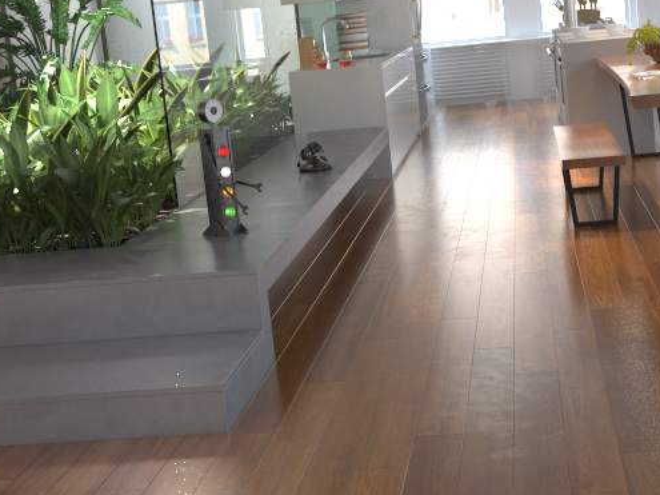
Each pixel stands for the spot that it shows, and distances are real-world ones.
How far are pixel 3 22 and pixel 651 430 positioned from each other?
5887 millimetres

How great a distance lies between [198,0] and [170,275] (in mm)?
2427

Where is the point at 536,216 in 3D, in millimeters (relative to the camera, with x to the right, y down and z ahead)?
(1139, -169, 6460)

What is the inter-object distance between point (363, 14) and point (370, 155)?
119 inches

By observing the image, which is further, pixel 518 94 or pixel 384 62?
pixel 518 94

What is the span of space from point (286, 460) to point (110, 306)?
1182 mm

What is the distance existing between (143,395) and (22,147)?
184 centimetres

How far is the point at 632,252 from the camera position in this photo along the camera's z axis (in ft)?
17.7

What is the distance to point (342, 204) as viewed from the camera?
7515 millimetres

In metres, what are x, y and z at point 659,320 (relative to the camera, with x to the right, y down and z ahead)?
(1.21, 0.27, 4.30)

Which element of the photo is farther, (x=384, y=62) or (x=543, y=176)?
(x=384, y=62)

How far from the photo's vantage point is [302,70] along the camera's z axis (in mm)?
8519

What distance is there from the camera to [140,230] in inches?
213

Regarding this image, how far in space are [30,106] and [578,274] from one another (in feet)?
9.08

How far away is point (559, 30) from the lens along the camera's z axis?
34.7 feet

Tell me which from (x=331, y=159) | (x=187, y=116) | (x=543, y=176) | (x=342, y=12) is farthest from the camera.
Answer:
(x=342, y=12)

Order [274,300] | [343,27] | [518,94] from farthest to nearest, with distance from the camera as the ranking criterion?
[518,94]
[343,27]
[274,300]

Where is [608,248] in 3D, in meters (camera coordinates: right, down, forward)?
(1.32, 0.01, 5.52)

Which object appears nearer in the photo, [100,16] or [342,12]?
[100,16]

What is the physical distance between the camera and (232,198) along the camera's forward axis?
15.5 feet

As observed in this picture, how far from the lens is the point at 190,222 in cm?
528

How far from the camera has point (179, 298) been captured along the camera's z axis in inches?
168

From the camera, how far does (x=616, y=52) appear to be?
8.22m
